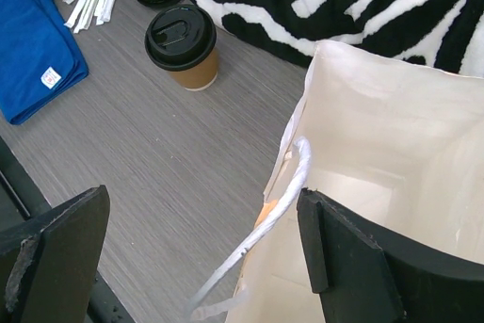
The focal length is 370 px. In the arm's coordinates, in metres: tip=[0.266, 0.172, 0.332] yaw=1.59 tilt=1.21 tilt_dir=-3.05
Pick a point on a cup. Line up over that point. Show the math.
Cup: at (181, 37)
Going straight down, the gripper lands at: (259, 253)
Error right in the picture ~ -0.074 m
Error up in the picture ~ 0.237 m
Picture right, in the arm's axes = (cos(yaw), sin(yaw)) = (cos(1.59), sin(1.59)) = (-0.019, 1.000)
Picture up, in the arm's axes = (-sin(yaw), cos(yaw)) = (-1.000, -0.019)
Move = error right * picture right + error up * picture up = -0.074 * (-0.019, 1.000) + 0.237 * (-1.000, -0.019) = (-0.236, -0.079) m
Goal = tip + move = (0.266, 0.172) + (-0.236, -0.079) = (0.030, 0.093) m
Distance to move = sqrt((-0.236)**2 + (-0.079)**2) = 0.249 m
Lined up before moving (within 0.02 m)? 0.249 >= 0.02, so no
